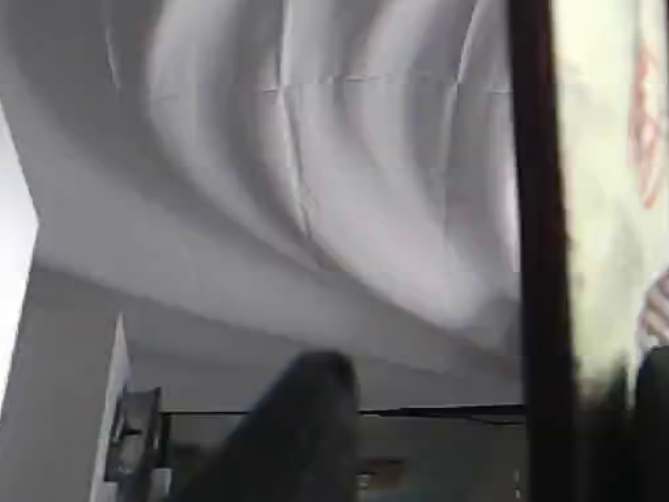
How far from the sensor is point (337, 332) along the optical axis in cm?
213.8

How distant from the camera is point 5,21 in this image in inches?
61.04

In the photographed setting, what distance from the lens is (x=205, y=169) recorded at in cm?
183.1

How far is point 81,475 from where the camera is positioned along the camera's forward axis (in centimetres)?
214.7

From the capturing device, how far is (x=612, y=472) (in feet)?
0.358

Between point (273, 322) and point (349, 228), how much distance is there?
24.0 centimetres

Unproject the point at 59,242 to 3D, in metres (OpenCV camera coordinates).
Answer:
(-0.437, -0.017, 1.973)

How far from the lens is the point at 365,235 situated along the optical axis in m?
1.991

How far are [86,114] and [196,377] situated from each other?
0.726 metres

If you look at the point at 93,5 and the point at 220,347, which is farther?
the point at 220,347

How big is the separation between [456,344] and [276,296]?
356 mm

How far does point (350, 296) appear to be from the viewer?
2.078m

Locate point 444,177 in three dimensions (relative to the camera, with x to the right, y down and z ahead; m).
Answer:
(0.180, -0.120, 1.919)

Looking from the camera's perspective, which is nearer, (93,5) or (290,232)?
(93,5)

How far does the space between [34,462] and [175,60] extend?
0.857 metres

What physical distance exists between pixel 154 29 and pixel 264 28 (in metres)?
0.154

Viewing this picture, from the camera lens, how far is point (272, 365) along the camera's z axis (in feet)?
7.209

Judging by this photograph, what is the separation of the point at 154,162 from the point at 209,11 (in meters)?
0.330

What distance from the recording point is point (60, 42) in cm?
158.7

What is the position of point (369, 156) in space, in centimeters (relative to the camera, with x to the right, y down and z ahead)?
(5.4, -15.0, 187.0)
